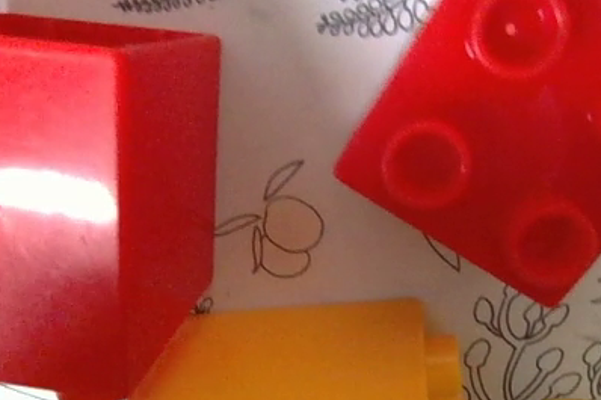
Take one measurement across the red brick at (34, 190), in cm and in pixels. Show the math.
Physical size ≈ 4.6 cm
Edges: (28, 385), (40, 19)
Size in pixels = sqrt((40 - 28)^2 + (385 - 19)^2) = 366 px
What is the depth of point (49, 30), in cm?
7.5
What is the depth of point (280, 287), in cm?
9.3
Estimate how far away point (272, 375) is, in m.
0.08
